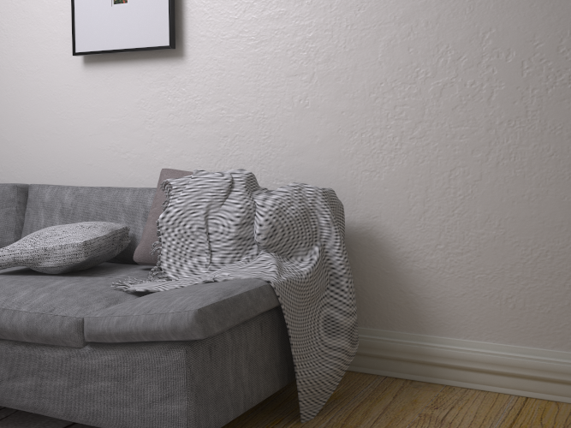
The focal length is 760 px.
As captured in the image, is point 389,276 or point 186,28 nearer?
point 389,276

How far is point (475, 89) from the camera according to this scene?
279cm

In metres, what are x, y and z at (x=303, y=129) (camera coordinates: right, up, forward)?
(0.07, 0.35, 3.12)

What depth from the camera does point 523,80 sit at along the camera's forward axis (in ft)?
8.87

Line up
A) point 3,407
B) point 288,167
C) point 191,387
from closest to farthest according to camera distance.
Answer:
point 191,387 → point 3,407 → point 288,167

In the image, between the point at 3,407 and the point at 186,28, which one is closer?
the point at 3,407

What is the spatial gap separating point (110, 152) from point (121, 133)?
0.12m

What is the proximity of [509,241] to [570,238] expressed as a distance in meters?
0.21

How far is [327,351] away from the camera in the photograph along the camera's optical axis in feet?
8.70

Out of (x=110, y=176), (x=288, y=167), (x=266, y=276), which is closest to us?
(x=266, y=276)

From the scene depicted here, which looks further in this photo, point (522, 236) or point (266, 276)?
point (522, 236)

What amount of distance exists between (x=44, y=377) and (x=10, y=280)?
497mm

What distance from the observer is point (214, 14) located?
3259mm

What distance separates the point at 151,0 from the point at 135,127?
58 cm

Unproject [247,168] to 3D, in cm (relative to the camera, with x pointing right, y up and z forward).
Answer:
(-16, 20, 326)

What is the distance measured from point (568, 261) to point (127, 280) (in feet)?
5.11

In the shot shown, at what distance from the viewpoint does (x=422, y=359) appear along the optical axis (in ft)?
9.67

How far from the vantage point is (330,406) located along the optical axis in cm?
272

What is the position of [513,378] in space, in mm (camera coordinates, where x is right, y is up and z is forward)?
(831, -600, 2809)

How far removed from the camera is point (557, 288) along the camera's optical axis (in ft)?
8.94

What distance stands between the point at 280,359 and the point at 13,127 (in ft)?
6.95

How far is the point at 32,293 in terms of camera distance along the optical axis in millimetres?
2479

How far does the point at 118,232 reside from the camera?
2.98m
